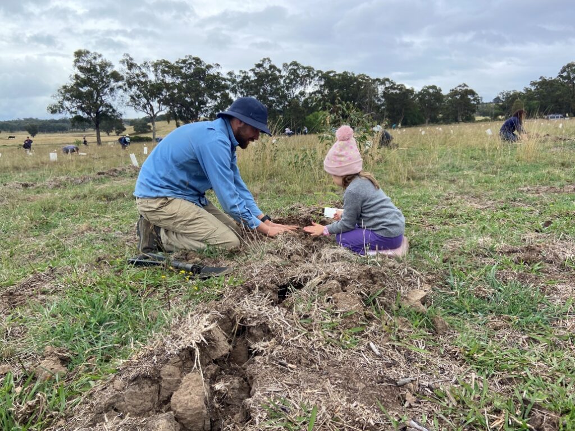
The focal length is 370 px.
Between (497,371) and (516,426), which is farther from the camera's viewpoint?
(497,371)

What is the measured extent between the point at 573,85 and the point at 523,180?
34090mm

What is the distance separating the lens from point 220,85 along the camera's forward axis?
38.9 m

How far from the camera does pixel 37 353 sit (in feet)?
5.69

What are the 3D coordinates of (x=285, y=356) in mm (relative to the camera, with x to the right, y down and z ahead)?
(-8, 608, 1593)

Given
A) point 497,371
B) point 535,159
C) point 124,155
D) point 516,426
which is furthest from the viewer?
point 124,155

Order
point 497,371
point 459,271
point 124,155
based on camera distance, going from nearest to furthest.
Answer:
point 497,371, point 459,271, point 124,155

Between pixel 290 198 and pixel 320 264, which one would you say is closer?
pixel 320 264

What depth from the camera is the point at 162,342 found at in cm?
161

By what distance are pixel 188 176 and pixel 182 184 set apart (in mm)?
86

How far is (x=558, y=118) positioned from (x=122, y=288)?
22.2 metres

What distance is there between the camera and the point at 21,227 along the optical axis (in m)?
4.15

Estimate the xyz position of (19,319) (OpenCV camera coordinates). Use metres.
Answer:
(-1.50, 0.58, 2.06)

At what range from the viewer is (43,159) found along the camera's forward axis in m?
12.3

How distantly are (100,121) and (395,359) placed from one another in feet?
126

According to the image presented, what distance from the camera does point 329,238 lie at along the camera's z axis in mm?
2998

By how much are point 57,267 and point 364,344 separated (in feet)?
7.79

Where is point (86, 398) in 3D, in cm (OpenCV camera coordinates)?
(-77, 71, 142)

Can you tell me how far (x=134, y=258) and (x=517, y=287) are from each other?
8.50ft

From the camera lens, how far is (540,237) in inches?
118

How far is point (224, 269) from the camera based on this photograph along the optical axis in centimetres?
246

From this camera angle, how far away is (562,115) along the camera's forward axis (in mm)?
25594

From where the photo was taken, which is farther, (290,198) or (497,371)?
(290,198)
